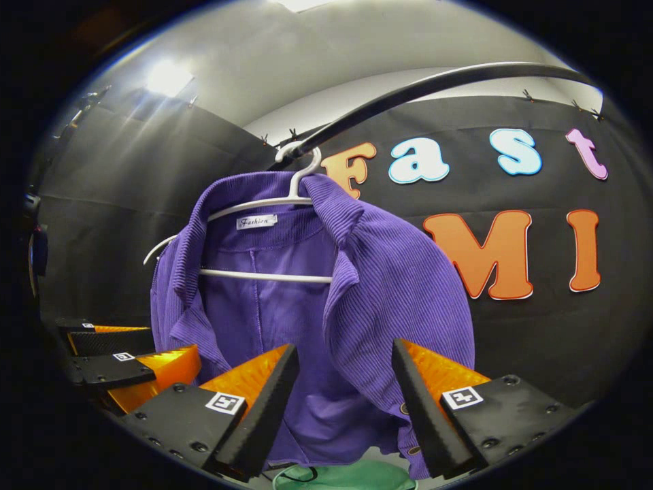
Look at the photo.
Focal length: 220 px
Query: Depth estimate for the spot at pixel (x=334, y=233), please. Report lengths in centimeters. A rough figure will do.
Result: The depth is 19 cm.
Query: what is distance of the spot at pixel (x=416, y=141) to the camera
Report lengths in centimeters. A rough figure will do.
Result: Roughly 83 cm from the viewpoint.
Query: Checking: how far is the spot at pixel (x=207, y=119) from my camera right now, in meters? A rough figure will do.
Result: About 0.74 m.
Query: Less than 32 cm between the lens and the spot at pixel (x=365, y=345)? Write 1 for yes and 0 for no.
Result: 1
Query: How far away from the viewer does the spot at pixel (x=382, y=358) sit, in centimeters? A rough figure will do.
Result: I'd estimate 20 cm.
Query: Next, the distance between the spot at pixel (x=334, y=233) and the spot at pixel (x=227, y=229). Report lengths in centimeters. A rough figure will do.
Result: Just about 15 cm.
